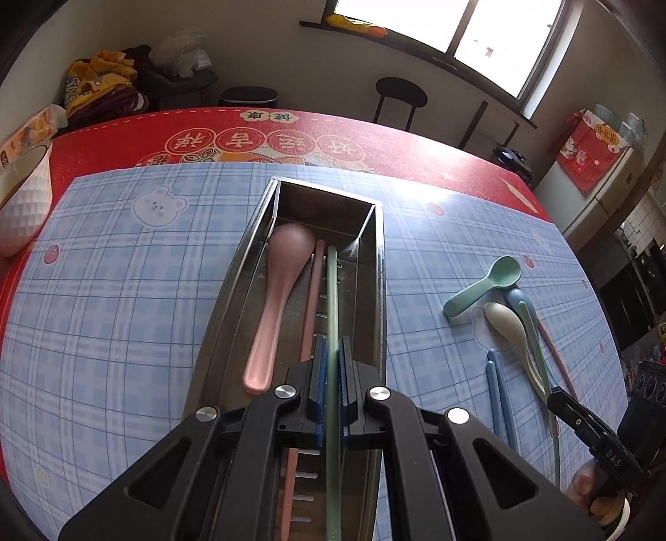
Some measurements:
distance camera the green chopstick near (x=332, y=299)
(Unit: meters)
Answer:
0.158 meters
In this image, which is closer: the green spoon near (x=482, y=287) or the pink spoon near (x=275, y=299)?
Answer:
the pink spoon
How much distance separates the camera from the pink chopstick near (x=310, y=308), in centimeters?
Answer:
17.8 centimeters
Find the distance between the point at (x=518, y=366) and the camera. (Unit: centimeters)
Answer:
19.8 centimeters
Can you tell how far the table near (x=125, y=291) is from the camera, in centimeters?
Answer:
14.9 centimeters
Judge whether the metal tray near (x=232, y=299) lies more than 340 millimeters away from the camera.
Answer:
nope
